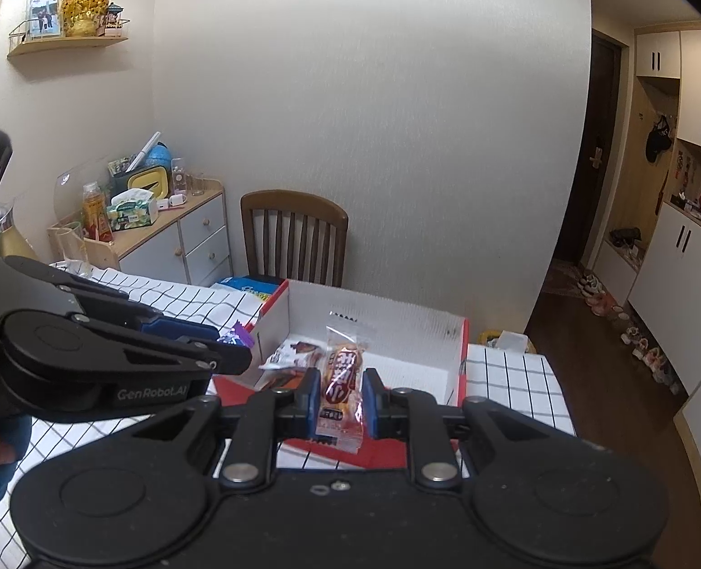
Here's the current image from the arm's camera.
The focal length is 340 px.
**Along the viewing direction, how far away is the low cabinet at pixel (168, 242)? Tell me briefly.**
36.7 in, roughly.

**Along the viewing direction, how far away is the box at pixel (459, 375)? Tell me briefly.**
14.6 in, roughly.

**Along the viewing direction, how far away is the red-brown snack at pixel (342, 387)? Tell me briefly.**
5.4 in, roughly.

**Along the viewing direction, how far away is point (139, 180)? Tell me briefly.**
36.6 in, roughly.

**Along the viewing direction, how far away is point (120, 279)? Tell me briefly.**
26.3 in, roughly.

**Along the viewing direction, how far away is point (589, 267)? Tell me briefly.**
96.1 in, roughly.

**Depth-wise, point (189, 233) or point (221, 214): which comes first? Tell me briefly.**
Point (189, 233) is closer.

